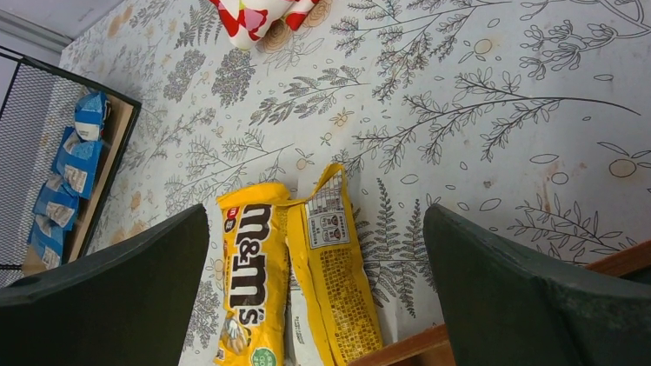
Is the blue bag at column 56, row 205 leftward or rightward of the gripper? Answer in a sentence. Relative to the end effector, the blue bag at column 56, row 205 falls on the left.
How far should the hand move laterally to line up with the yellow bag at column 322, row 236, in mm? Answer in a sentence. To line the gripper up with the yellow bag at column 322, row 236, it needs to move 4 mm right.
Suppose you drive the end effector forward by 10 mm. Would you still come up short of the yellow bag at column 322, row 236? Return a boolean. true
